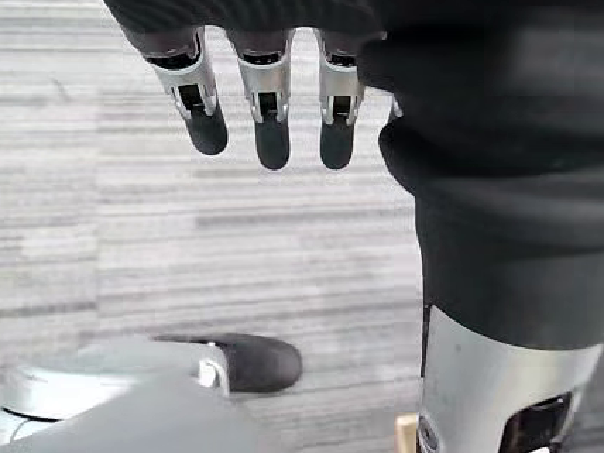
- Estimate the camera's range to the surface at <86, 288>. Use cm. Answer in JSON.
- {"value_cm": 51.3}
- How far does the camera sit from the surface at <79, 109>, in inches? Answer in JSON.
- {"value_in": 23.2}
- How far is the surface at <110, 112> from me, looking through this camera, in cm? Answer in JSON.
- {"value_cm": 59.4}
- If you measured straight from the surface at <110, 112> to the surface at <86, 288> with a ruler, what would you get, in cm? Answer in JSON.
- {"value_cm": 23.9}
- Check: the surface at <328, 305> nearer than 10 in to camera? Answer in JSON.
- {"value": false}
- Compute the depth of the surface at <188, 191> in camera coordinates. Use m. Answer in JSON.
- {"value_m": 0.568}
